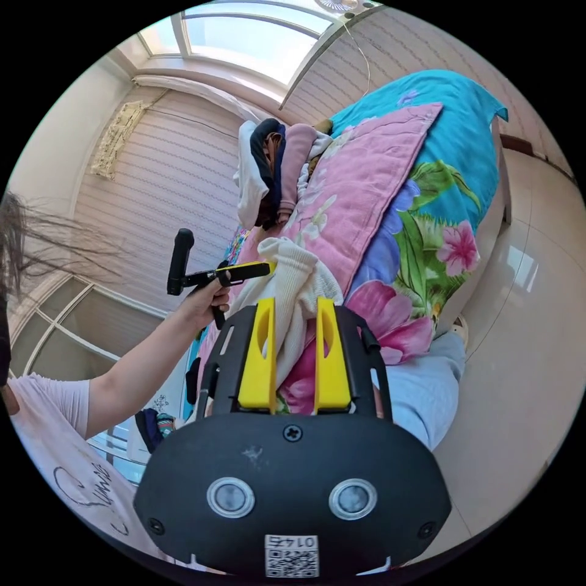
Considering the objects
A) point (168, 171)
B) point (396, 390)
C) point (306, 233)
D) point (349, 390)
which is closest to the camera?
point (349, 390)

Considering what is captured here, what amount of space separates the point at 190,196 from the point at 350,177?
233.3cm

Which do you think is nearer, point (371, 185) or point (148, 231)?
point (371, 185)

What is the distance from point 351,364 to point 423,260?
18.3cm

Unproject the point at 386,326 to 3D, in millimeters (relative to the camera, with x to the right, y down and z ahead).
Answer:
(119, 35, 198)

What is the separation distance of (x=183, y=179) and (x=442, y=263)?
2.555m

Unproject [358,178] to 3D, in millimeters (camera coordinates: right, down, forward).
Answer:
(105, -199, 227)

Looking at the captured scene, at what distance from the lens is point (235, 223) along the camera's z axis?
221.9 cm

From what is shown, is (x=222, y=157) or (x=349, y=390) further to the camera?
(x=222, y=157)

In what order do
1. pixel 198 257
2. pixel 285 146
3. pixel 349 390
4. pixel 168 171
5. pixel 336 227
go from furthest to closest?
pixel 198 257
pixel 168 171
pixel 285 146
pixel 336 227
pixel 349 390

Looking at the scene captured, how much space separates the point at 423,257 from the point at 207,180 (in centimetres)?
248.3

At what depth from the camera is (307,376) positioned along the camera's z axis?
246 mm

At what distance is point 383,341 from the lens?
20.6cm

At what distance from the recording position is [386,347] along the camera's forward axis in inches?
8.01

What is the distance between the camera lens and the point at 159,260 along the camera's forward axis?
6.354 feet

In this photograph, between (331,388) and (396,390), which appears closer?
(331,388)

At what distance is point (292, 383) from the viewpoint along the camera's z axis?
0.261 metres

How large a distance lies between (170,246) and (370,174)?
101.59 inches

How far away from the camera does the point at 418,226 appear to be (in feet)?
0.518

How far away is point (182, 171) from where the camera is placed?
1.480m

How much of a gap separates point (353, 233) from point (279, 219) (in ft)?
1.157

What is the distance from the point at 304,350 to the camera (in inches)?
9.79

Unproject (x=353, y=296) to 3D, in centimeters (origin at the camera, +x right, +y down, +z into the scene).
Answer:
(7.5, -0.4, 20.9)
